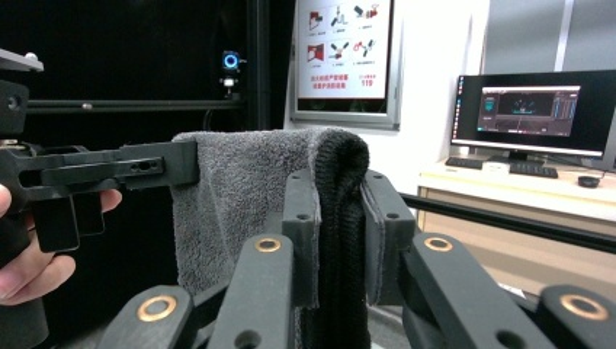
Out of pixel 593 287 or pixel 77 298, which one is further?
pixel 77 298

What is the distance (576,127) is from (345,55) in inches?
40.71

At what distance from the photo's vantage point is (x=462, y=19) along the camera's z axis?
157.1 cm

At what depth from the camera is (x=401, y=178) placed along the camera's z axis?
1425 millimetres

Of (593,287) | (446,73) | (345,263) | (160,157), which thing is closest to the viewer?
(345,263)

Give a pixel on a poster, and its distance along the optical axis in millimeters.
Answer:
[342,50], 1461 millimeters

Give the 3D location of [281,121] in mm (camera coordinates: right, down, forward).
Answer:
(-132, -264, 1587)

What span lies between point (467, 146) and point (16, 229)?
1.770 m

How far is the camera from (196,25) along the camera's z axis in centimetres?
131.2

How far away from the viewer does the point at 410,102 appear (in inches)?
53.76

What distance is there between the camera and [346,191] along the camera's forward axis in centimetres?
9.2

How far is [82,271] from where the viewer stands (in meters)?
1.232

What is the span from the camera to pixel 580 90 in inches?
51.43

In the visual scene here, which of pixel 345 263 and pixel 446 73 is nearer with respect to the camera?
pixel 345 263

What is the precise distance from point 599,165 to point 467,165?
1.695 feet

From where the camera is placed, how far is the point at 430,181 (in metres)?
1.335

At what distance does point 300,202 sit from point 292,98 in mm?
1665

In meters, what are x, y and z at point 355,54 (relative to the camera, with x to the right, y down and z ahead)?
(0.216, -0.540, 1.424)
